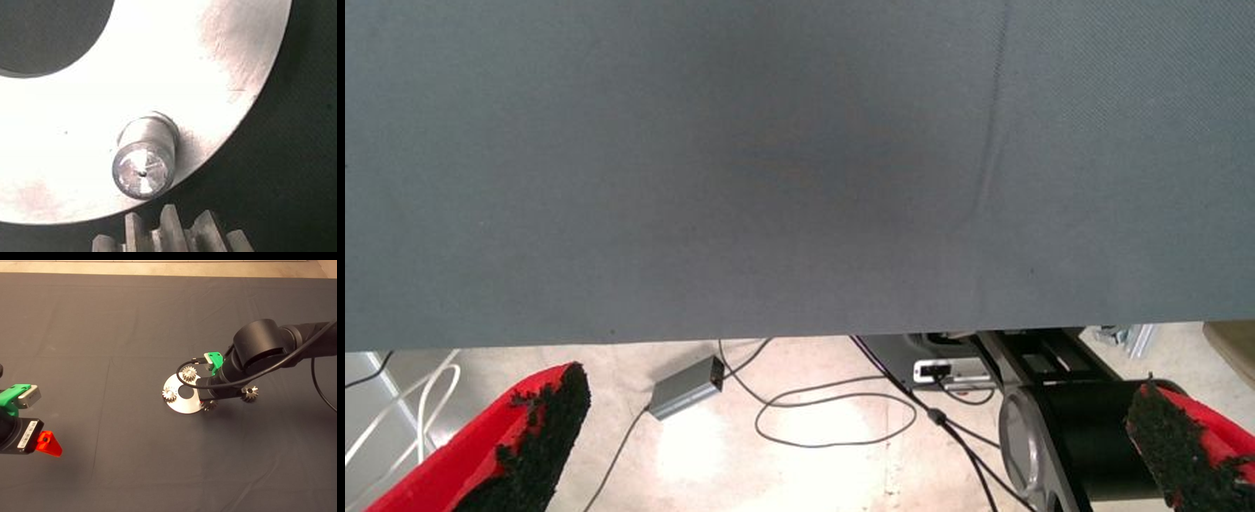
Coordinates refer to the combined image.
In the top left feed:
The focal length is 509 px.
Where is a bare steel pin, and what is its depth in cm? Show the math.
Pixel: (144, 154)
Edge pixels: (117, 154), (176, 159)
Apparent size = sqrt((176 - 117)^2 + (159 - 154)^2) = 59 px
True size: about 1.4 cm
Distance = focal length * true size / apparent size = 509 * 1.4 / 59 = 12.1 cm
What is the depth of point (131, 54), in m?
0.132
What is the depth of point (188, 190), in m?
0.148
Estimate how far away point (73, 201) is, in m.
0.145
